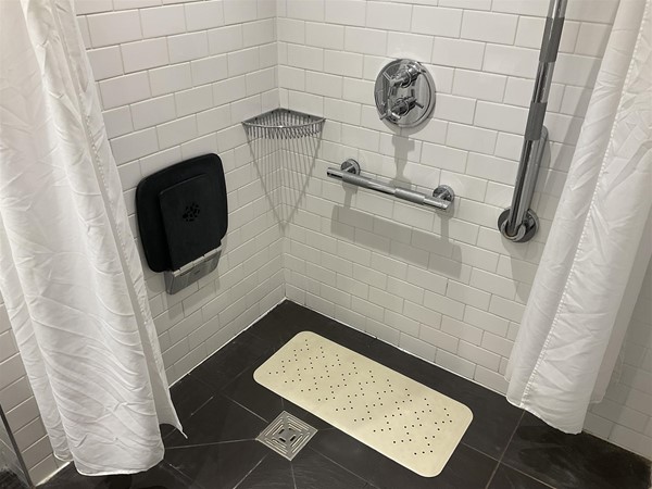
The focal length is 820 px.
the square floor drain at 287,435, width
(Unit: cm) 15.5cm
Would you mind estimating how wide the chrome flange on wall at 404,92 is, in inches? 8.1in
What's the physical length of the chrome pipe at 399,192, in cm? 41.7cm
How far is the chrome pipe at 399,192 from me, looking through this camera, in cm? 263.3cm
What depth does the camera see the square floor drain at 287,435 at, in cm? 263.9cm
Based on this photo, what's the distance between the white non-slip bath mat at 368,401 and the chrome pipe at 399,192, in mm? 711mm
